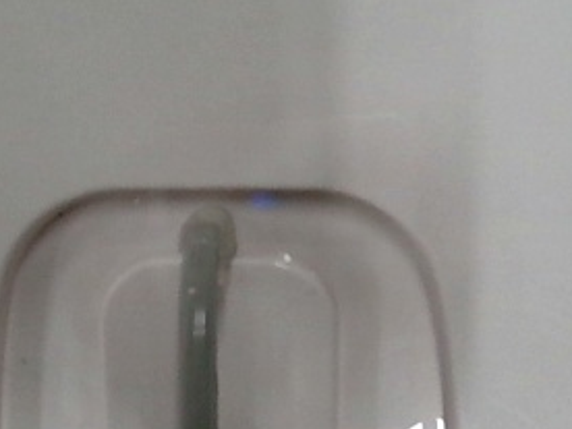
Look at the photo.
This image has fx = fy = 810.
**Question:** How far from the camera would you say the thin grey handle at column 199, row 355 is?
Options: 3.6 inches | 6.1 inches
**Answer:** 6.1 inches

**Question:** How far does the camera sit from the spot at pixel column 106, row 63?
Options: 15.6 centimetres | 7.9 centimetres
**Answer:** 15.6 centimetres

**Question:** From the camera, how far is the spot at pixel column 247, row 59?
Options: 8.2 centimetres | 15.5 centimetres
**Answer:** 15.5 centimetres

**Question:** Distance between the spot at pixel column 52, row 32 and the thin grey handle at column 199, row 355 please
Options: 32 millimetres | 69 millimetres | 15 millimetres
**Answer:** 69 millimetres

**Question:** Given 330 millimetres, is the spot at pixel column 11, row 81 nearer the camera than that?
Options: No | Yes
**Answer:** Yes

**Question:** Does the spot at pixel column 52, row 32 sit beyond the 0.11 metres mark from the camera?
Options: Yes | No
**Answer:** Yes

